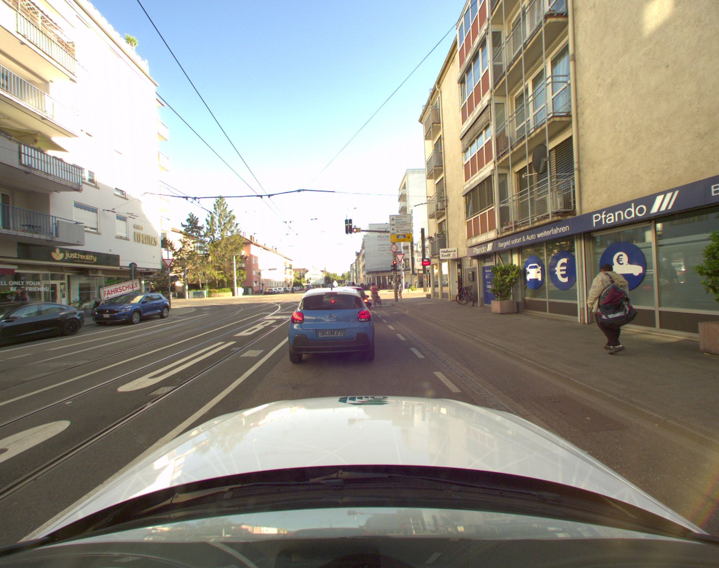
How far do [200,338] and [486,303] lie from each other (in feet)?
39.8

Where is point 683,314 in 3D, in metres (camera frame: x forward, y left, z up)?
(5.96, -6.43, -0.58)

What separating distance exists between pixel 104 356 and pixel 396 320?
941cm

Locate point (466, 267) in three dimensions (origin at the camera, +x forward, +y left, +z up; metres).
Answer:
(16.55, -5.91, 0.90)

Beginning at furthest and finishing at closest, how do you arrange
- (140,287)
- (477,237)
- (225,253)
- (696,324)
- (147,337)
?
(225,253) > (140,287) > (477,237) > (147,337) > (696,324)

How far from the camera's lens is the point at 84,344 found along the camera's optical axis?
9.18 m

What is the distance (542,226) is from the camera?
9.20 meters

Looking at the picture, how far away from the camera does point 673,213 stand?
5.88m

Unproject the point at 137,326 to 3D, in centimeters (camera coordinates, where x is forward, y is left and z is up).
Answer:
(1442, 1063, -199)

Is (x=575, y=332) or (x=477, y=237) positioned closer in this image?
(x=575, y=332)

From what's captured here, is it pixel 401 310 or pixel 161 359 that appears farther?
pixel 401 310

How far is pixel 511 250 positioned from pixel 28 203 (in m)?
23.2

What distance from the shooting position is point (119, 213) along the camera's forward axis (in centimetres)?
1999

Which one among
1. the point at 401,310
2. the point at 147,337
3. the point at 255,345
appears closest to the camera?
the point at 255,345

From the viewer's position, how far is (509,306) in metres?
11.3

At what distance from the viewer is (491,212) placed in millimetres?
12076

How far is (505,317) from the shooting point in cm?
1024

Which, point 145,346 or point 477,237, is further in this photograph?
point 477,237

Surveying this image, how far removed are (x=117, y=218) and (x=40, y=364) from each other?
671 inches

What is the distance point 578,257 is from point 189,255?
61957 mm

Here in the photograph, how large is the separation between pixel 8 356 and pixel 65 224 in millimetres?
9285

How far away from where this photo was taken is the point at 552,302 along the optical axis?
9.74 m

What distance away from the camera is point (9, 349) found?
9794mm
